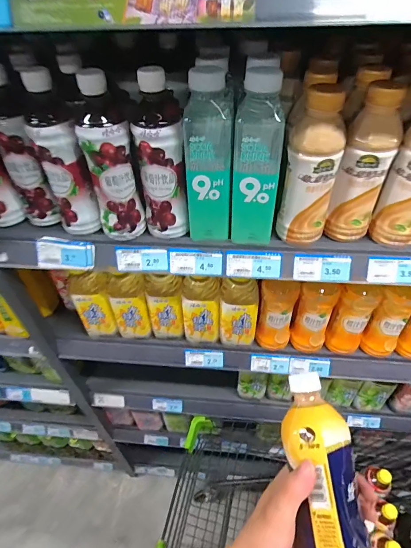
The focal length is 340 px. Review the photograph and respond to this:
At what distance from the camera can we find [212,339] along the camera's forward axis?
0.677 m

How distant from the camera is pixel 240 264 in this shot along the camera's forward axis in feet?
1.628

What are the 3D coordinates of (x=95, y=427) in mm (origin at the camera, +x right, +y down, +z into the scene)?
(-357, 499, 1099)

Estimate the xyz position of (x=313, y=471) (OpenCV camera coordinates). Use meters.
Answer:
(0.094, 0.172, 0.295)

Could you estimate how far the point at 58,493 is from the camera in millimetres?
1516

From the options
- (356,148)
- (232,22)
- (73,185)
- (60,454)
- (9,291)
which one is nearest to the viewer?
(232,22)

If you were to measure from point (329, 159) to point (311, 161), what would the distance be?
2.2 centimetres

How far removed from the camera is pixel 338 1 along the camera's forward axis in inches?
11.17

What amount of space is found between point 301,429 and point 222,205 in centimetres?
28.3

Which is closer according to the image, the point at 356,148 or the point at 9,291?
the point at 356,148

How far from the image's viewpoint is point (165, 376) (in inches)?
37.29

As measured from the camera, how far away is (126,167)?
44.4cm

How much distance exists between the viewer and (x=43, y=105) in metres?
0.416

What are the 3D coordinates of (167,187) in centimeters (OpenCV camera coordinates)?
(-5.1, -11.4, 45.0)

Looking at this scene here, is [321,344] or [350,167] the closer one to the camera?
[350,167]

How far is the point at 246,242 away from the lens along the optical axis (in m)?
0.491

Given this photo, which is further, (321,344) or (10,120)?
(321,344)

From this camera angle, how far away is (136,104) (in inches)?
23.37

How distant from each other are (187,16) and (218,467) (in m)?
1.138

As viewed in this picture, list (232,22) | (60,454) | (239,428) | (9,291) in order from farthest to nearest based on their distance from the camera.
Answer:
1. (60,454)
2. (239,428)
3. (9,291)
4. (232,22)

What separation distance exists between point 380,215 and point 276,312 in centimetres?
23.8

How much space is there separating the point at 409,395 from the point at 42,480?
155.6 cm

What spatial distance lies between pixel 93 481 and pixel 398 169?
167.3 cm
